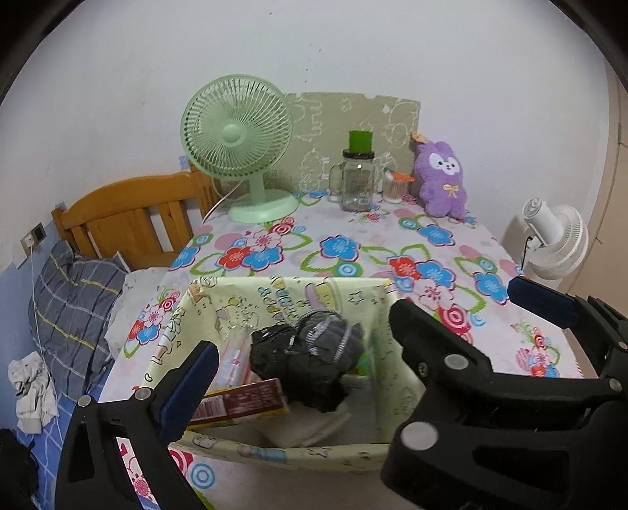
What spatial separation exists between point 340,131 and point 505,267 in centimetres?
50.7

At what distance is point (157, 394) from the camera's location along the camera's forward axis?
64 mm

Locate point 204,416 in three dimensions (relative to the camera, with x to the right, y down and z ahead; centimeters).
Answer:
(-7.1, 9.0, 12.2)

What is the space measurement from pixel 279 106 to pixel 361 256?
30.5 cm

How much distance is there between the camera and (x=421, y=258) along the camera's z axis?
399mm

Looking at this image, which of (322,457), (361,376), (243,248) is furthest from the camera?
(243,248)

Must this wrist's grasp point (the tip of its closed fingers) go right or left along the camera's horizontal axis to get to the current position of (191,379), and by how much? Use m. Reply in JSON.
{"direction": "left", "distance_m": 0.049}

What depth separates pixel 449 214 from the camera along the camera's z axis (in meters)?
0.53

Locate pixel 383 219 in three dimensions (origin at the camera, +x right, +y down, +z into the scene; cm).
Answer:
(14.8, -12.1, 51.1)

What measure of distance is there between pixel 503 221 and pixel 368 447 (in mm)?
918

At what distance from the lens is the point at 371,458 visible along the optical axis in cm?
10.1

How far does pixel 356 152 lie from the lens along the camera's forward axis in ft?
1.52

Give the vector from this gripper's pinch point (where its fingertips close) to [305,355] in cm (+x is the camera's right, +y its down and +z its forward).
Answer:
(-0.8, 2.6, 4.5)

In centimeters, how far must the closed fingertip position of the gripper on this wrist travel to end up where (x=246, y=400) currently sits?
6.2

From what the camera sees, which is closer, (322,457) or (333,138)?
(322,457)

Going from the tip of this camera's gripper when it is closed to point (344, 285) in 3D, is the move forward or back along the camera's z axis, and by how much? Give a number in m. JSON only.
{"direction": "forward", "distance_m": 0.084}

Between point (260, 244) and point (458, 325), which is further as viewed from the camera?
point (260, 244)

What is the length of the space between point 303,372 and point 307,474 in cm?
10.7

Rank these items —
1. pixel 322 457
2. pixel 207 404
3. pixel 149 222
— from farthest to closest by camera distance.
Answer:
pixel 149 222
pixel 207 404
pixel 322 457

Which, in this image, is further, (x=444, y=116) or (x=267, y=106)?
(x=444, y=116)

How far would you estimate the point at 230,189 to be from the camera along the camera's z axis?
0.65 metres

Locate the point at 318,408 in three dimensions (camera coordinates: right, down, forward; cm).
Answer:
(0.1, 9.9, 16.0)

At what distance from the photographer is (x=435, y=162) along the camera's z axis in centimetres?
50.2

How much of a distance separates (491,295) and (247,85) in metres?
0.54

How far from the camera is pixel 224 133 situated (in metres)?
0.34

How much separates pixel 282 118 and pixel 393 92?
33.5 centimetres

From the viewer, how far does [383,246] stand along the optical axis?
42.8cm
